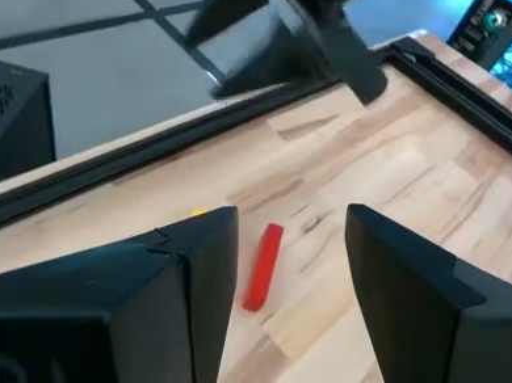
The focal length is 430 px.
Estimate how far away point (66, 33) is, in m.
1.916
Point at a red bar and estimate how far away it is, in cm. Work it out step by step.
Location: (261, 265)
Edge pixels: (251, 311), (276, 223)
Span in the image = sqrt((276 - 251)^2 + (311 - 223)^2) = 91 px
Actual span ≈ 8.0 cm
Distance = focal length * actual span / span in the image = 430 * 8.0 / 91 = 37.8 cm
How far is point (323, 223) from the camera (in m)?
0.435
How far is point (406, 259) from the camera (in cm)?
7.4
